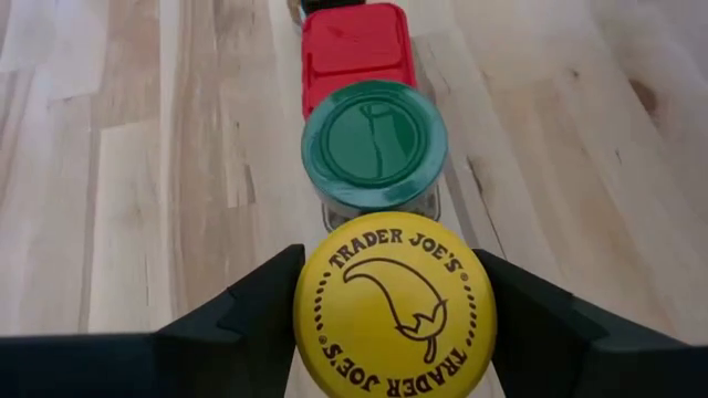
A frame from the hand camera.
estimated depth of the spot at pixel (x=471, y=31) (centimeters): 24.8
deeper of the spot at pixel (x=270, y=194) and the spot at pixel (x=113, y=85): spot at pixel (x=113, y=85)
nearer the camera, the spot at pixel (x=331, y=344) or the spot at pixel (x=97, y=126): spot at pixel (x=331, y=344)
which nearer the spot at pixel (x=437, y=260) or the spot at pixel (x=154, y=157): spot at pixel (x=437, y=260)
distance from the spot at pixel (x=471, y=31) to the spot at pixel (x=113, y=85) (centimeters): 26.2
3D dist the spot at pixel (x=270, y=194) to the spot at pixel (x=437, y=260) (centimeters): 15.4
